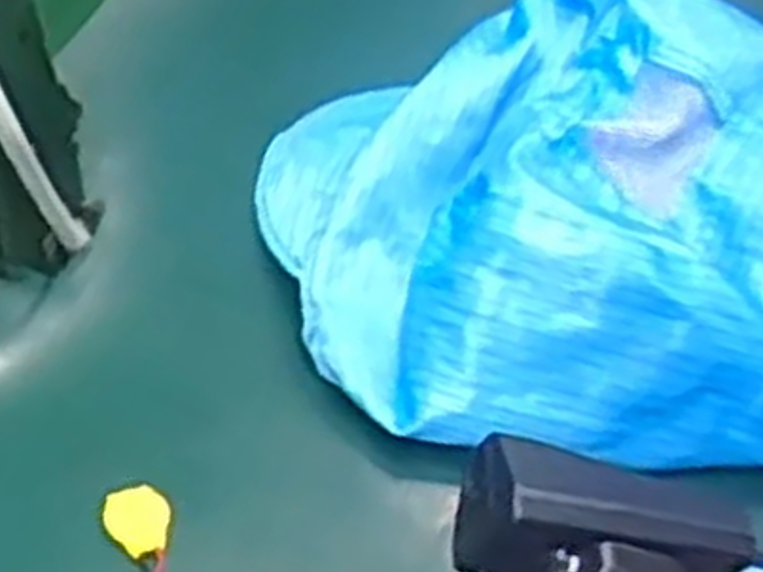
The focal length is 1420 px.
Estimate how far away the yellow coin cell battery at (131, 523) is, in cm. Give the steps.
Edges: (137, 483), (137, 563)
Actual span ≈ 2.5 cm
Span in the image = 563 − 483 = 80 px
Depth = focal length × actual span / span in the image = 1420 × 2.5 / 80 = 44.4 cm
